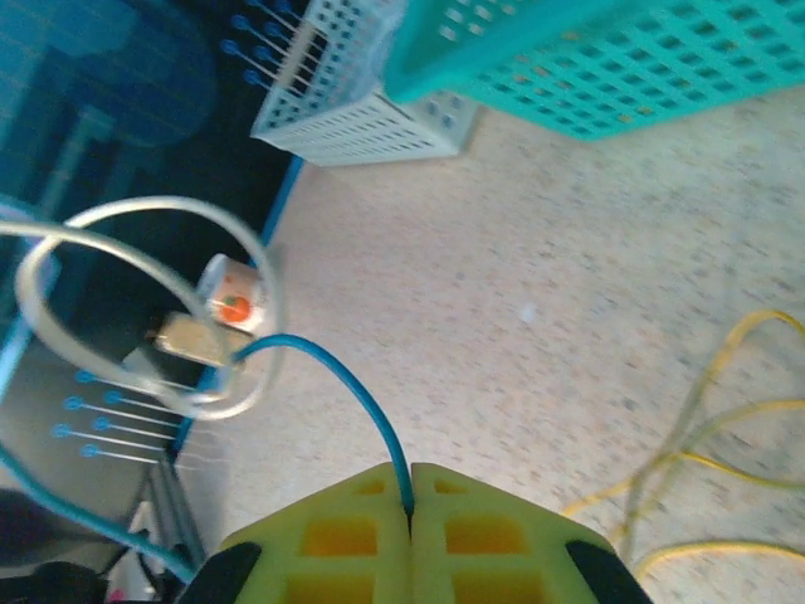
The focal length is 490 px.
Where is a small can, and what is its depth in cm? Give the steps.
Position in the image: (230, 288)
Endpoints: (223, 322), (247, 265)
Apparent size = sqrt((247 - 223)**2 + (322 - 265)**2) = 62 px
Physical size ~ 6.6 cm
Depth = focal length * physical size / apparent size = 490 * 6.6 / 62 = 52.2 cm
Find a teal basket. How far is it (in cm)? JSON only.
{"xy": [591, 69], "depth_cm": 18.1}
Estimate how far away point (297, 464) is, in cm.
37.4
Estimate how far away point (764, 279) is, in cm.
17.0
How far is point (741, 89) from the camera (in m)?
0.186
